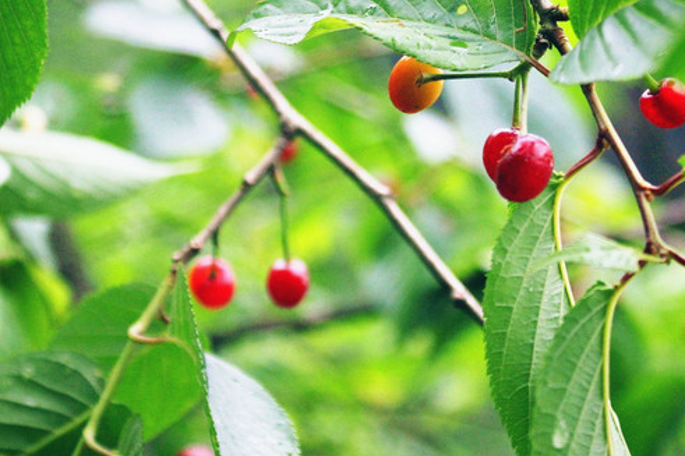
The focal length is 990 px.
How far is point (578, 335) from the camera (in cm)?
16.3
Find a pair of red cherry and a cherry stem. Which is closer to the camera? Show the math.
Pair of red cherry: at (222, 282), depth: about 25.0 cm
Cherry stem: at (282, 209), depth: about 22.7 cm
Depths: 22.7 < 25.0
Answer: cherry stem
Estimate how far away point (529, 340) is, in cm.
17.2
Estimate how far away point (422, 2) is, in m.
0.168
